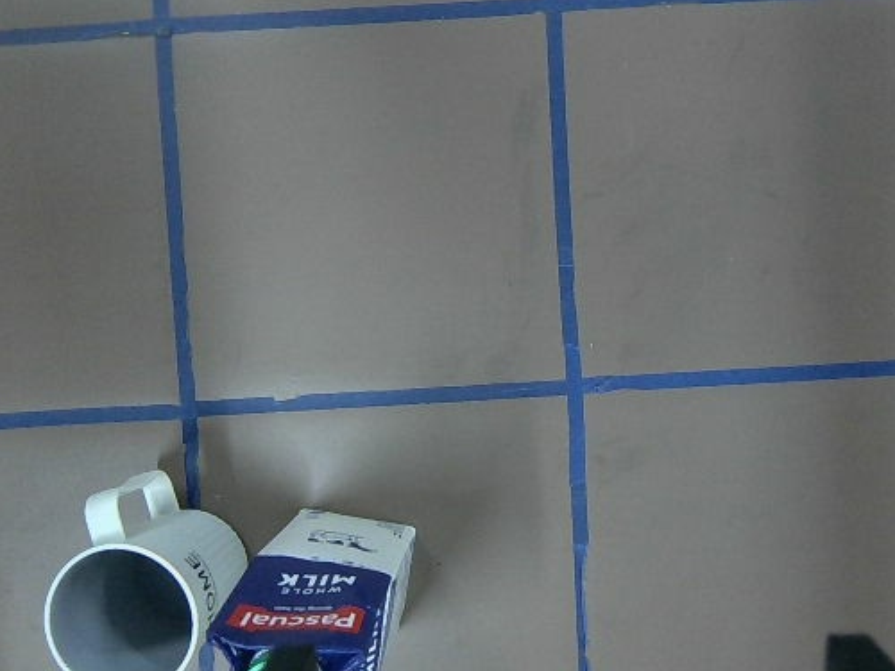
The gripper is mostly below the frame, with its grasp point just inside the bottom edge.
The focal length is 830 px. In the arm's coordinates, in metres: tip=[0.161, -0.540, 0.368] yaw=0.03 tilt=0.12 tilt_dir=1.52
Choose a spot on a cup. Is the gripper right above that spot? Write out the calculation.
Cup: pixel (135, 600)
Spot straight below the gripper: (521, 454)
Gap right in the image ≈ -0.242 m
Gap up in the image ≈ -0.083 m
Image right, in the arm's axes = (cos(yaw), sin(yaw)) = (cos(0.03), sin(0.03)) = (1.000, 0.030)
Image up, in the arm's axes = (-sin(yaw), cos(yaw)) = (-0.030, 1.000)
Move = gap right × image right + gap up × image up = -0.242 × (1.000, 0.030) + (-0.083) × (-0.030, 1.000) = (-0.240, -0.090) m
New position = tip + move = (0.161, -0.540) + (-0.240, -0.090) = (-0.079, -0.630) m
Length of the move = √((-0.240)² + (-0.090)²) = 0.256 m
Lined up (within 0.02 m)? 0.256 ≥ 0.02, so no
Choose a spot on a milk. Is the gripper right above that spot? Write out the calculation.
Milk: pixel (314, 600)
Spot straight below the gripper: (521, 454)
Gap right in the image ≈ -0.101 m
Gap up in the image ≈ -0.050 m
Image right, in the arm's axes = (cos(yaw), sin(yaw)) = (cos(0.03), sin(0.03)) = (1.000, 0.030)
Image up, in the arm's axes = (-sin(yaw), cos(yaw)) = (-0.030, 1.000)
Move = gap right × image right + gap up × image up = -0.101 × (1.000, 0.030) + (-0.050) × (-0.030, 1.000) = (-0.100, -0.053) m
New position = tip + move = (0.161, -0.540) + (-0.100, -0.053) = (0.061, -0.593) m
Length of the move = √((-0.100)² + (-0.053)²) = 0.113 m
Lined up (within 0.02 m)? 0.113 ≥ 0.02, so no
